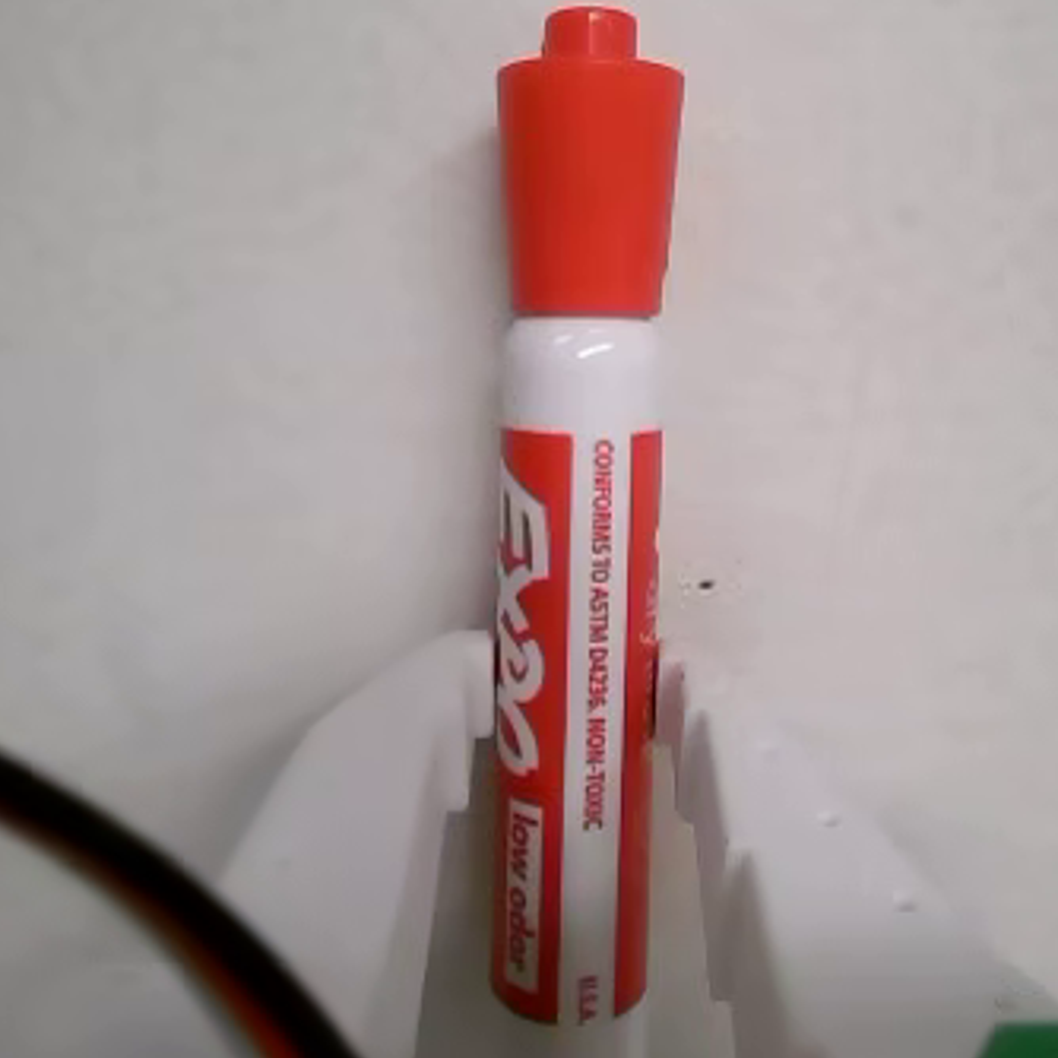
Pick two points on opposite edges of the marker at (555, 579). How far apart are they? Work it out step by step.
True size ≈ 1.9 cm
Edges: (498, 579), (653, 580)
Size in the image = √((653 − 498)² + (580 − 579)²) = 155 px
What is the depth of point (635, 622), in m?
0.134
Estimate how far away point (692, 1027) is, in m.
0.160
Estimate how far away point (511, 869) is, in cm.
14.1
